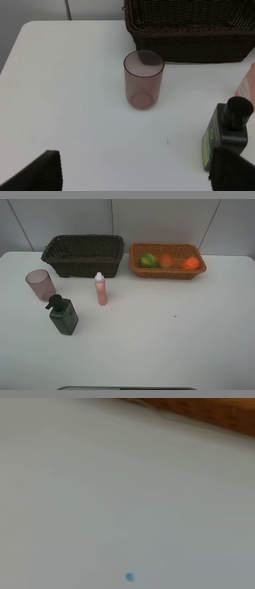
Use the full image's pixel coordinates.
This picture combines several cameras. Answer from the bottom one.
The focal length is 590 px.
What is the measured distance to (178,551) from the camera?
45.4cm

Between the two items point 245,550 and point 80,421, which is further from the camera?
point 80,421

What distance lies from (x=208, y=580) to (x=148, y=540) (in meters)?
0.06

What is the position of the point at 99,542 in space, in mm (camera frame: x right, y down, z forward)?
(-21, 38, 462)

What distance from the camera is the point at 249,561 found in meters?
0.45

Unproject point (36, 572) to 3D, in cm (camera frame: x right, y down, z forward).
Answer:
(-6.5, 5.7, 44.7)

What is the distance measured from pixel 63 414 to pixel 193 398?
4.85 inches

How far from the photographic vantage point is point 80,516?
0.48 meters

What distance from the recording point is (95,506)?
1.590 ft

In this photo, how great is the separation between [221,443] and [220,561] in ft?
0.42

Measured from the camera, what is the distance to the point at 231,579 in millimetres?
435

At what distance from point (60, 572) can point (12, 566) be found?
35 mm

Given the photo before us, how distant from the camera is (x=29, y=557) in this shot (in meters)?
0.46

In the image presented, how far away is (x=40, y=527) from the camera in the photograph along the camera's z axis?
0.47 m

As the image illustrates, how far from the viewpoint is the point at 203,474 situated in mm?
504

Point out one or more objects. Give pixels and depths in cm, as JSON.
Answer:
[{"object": "fruit basket", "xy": [220, 409], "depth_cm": 51.2}]

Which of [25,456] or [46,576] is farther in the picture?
[25,456]

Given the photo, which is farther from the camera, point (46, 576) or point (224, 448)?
point (224, 448)
